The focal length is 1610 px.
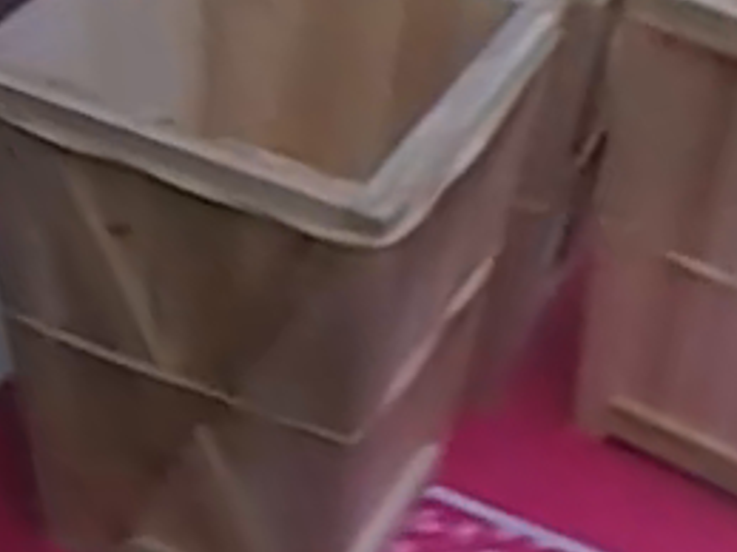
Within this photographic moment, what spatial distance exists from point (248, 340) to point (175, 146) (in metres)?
0.12

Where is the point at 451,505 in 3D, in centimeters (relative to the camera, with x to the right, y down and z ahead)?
(5.9, 16.3, 113.9)

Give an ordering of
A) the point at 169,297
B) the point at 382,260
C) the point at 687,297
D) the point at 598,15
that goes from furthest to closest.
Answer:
the point at 687,297 > the point at 598,15 > the point at 169,297 > the point at 382,260

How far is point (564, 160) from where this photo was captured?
3.419 ft

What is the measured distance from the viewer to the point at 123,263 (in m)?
0.87

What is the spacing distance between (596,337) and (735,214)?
14.6 cm

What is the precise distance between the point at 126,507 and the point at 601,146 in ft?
1.25

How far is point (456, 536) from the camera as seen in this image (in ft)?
3.68

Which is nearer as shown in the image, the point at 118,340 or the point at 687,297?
the point at 118,340

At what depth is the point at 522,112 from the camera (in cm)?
89.6

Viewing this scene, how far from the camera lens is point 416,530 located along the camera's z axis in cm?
111.8

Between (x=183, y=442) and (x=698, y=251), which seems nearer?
(x=183, y=442)

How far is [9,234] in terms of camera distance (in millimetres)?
899

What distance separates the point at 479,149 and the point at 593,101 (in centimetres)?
17.3

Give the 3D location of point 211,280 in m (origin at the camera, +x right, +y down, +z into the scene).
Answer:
(-0.081, 0.002, 0.843)

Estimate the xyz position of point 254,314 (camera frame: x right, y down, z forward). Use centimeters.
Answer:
(-5.9, 2.0, 84.2)

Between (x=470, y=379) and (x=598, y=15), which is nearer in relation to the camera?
(x=598, y=15)

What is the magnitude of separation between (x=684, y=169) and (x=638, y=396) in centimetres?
18.6

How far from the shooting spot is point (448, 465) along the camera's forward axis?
1148 millimetres

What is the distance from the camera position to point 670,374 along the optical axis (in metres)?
1.11

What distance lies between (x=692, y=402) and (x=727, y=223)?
0.15 metres

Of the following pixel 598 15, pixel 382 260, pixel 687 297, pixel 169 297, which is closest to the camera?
pixel 382 260

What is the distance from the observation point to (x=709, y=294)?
1.06 m
